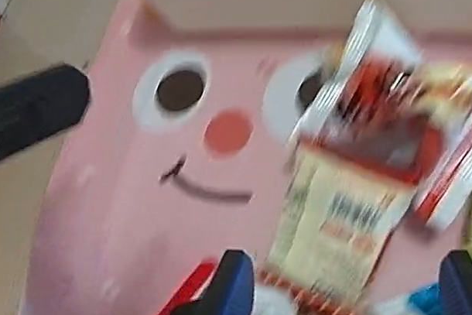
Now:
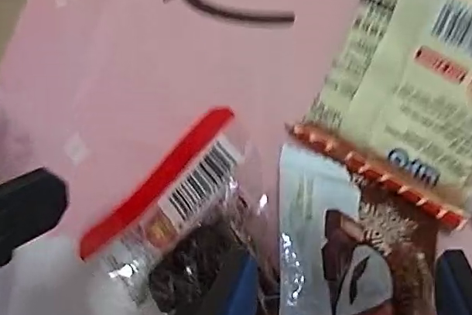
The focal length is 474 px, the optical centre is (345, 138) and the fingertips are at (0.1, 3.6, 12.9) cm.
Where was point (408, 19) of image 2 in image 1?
[314, 204]
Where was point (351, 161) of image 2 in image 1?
[292, 290]
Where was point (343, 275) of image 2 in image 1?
out of view
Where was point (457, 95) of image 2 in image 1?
[346, 249]
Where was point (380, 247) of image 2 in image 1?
out of view
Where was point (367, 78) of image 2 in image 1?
[295, 241]
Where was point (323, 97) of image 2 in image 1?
[270, 254]
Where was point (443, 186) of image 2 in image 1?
[347, 302]
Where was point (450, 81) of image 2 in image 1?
[342, 242]
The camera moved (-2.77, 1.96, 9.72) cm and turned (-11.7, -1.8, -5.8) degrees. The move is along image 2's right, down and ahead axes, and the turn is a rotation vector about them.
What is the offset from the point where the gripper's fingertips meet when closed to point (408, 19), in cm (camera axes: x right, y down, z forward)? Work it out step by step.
In image 1: (314, 204)
Lens distortion: small
Without the rotation = (314, 204) rotated by (11.7, 1.8, 5.8) degrees = (328, 104)
Parallax in y = 104 − 19 = 85 px
Pixels from centre = 104 − 138 = -34 px
Depth = (focal length × move down − pixels from centre × move ahead) / parallax = (474 × 1.96 − (-34) × 9.72) / 85 = (929.04 − (-330.48)) / 85 = 1259.52 / 85 = 14.8 cm
Right of the camera = (x − centre x) × depth / focal length = (408 − 345) × 14.8 / 474 = 2.0 cm
Down from the camera = (y − centre y) × depth / focal length = (19 − 138) × 14.8 / 474 = -3.7 cm
From the fingertips = (right, down, depth) − fingertips = (2.0, -3.7, 14.8) − (0.1, 3.6, 12.9) = (1.9, -7.3, 1.9) cm
Would the fingertips close on that exact spot? no
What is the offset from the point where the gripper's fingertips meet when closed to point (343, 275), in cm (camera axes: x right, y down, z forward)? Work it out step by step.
In image 1: out of view, so can't triangulate
Depth by eye ≈ 12.2 cm
Right of the camera = (x − centre x) × depth / focal length = (343 − 345) × 12.2 / 474 = -0.1 cm
Down from the camera = (y − centre y) × depth / focal length = (275 − 138) × 12.2 / 474 = 3.5 cm
From the fingertips = (right, down, depth) − fingertips = (-0.1, 3.5, 12.2) − (0.1, 3.6, 12.9) = (-0.2, -0.1, -0.7) cm
Would the fingertips close on that exact spot? yes
